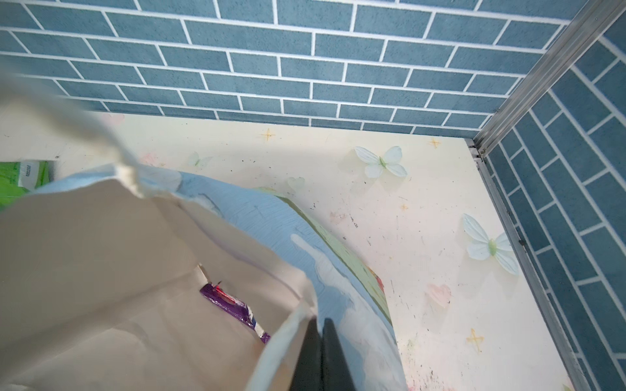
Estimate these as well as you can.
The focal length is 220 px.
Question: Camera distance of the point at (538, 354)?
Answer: 30.8 cm

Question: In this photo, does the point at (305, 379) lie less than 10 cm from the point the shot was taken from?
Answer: Yes

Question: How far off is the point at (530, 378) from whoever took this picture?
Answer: 29.3 cm

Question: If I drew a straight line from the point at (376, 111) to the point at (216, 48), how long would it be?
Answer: 32.7 cm

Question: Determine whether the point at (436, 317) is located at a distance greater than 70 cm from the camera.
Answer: No

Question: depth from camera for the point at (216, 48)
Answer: 38.0 cm

